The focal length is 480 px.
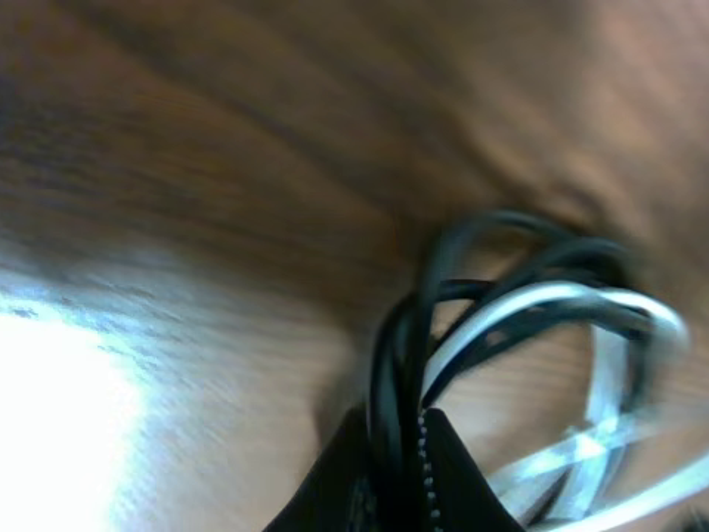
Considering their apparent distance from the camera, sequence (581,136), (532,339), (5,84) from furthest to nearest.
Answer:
(532,339) → (581,136) → (5,84)

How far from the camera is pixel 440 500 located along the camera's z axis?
62 millimetres

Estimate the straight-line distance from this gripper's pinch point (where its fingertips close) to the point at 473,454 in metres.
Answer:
0.08

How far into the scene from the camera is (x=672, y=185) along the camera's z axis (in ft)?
0.45

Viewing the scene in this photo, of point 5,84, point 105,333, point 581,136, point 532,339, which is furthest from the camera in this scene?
point 532,339

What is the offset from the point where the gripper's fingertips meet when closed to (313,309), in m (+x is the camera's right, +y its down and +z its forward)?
(-0.016, -0.024, 0.011)

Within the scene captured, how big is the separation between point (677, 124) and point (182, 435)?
0.491 feet

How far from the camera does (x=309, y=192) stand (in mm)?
93

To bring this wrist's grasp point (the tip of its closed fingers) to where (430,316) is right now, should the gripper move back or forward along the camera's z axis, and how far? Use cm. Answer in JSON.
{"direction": "forward", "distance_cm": 1.8}

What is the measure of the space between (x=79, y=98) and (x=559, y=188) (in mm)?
103

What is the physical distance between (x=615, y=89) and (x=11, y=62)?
11.8 centimetres

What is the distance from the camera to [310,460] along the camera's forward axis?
128 mm

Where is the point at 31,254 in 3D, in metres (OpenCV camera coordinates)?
(-0.050, -0.002, 0.079)

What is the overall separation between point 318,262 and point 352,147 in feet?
0.08

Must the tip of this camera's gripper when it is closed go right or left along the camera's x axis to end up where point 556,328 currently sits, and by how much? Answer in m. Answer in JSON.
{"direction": "right", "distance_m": 0.055}

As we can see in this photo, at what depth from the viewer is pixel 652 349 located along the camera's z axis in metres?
0.18

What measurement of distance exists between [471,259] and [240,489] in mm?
82

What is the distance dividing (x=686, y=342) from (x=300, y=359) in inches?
6.85

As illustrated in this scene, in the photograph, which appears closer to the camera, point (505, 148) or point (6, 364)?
point (6, 364)

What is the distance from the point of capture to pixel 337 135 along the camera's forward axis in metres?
0.09

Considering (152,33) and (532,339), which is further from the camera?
(532,339)

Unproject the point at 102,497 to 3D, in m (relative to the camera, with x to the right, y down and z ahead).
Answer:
(-0.054, 0.049, 0.107)

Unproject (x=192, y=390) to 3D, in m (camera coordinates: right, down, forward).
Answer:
(-0.033, 0.026, 0.103)

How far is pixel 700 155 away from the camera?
0.449ft

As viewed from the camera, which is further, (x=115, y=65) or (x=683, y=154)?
(x=683, y=154)

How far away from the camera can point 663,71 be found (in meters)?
0.12

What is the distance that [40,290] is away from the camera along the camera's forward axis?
0.08m
